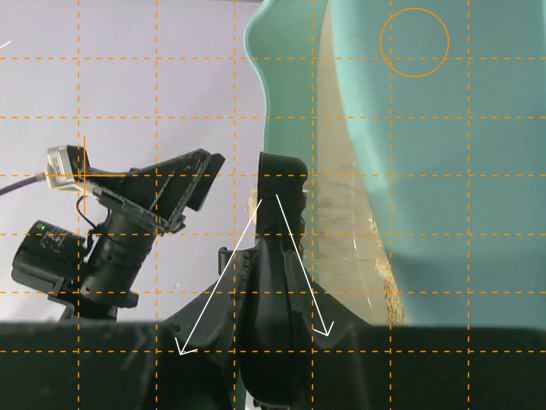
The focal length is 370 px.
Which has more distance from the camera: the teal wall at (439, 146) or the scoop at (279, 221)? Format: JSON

{"estimate": "scoop"}

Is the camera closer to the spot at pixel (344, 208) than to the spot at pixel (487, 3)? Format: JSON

{"estimate": false}

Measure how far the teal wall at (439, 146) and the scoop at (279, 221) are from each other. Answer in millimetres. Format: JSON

{"estimate_mm": 82}

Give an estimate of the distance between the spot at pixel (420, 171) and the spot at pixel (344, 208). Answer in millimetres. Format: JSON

{"estimate_mm": 310}

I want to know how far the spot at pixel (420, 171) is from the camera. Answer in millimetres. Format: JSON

{"estimate_mm": 132}

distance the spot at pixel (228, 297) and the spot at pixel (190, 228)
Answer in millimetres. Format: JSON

{"estimate_mm": 755}

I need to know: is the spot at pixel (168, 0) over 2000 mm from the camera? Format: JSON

{"estimate": false}

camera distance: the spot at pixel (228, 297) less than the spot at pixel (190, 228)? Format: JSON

{"estimate": true}

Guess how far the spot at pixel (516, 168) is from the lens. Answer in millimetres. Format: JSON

{"estimate_mm": 127}

